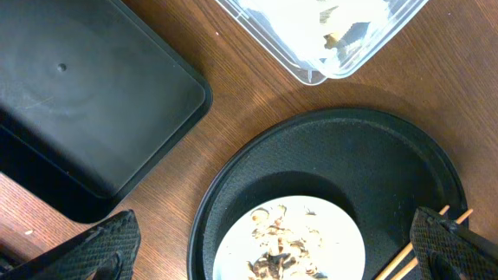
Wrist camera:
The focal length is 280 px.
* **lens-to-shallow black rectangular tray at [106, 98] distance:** 29.1 cm
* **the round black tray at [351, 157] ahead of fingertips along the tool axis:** 22.5 cm
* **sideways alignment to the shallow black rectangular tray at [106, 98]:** 17.9 cm to the left
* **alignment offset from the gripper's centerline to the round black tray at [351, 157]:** 9.0 cm to the right and 11.8 cm down
